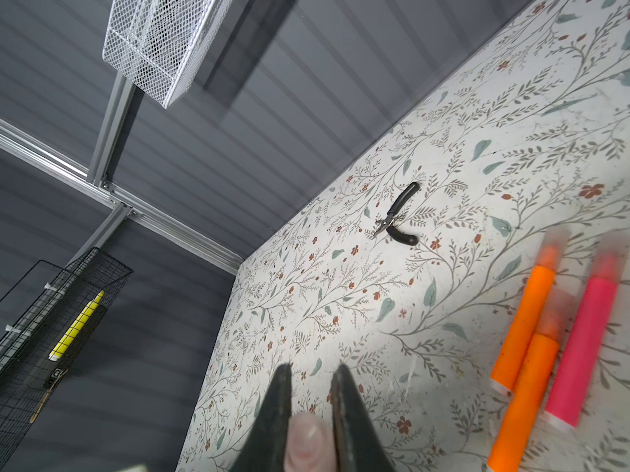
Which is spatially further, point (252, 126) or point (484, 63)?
point (252, 126)

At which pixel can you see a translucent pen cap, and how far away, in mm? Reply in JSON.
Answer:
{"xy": [309, 443], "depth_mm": 62}

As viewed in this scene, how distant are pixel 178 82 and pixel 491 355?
0.54 meters

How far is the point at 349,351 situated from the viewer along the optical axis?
0.34 m

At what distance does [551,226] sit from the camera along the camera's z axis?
0.763 ft

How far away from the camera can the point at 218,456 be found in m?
0.46

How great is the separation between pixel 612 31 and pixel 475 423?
0.39 m

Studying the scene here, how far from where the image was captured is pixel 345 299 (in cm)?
39.9

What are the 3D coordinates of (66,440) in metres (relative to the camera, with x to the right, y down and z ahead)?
(-0.470, 0.363, 0.505)

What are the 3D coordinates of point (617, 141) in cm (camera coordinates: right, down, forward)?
(25.8, -7.6, 22.5)

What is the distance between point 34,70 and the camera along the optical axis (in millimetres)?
552

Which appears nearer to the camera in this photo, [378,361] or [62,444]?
[378,361]

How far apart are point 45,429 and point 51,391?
0.15 metres

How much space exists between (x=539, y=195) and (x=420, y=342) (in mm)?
177

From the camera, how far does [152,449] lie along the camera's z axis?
58.0 centimetres

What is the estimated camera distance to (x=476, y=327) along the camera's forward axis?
242 millimetres

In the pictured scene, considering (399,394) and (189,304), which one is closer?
(399,394)

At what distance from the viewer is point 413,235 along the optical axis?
13.96 inches
